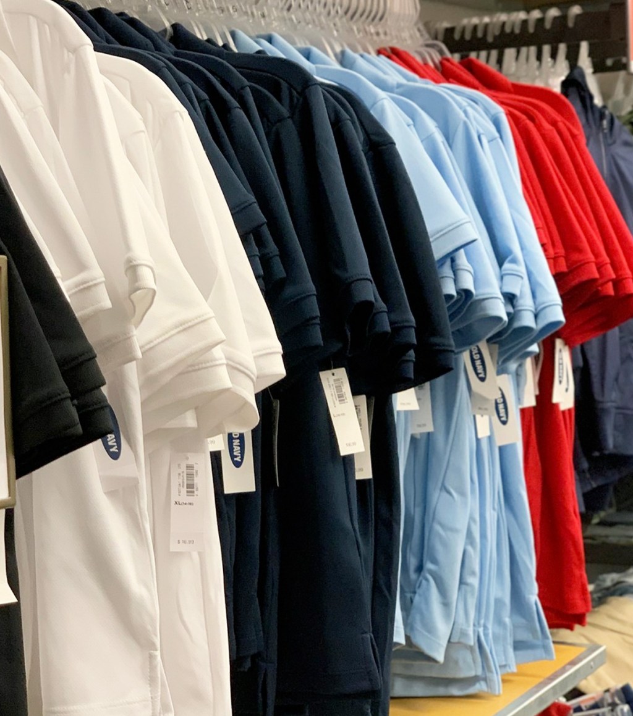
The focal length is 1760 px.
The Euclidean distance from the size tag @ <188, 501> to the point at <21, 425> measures 0.33 m.
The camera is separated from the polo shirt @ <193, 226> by 1.58 m.
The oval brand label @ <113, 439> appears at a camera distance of 1.49 m.
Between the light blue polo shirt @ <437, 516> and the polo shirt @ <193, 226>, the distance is 0.70 m.
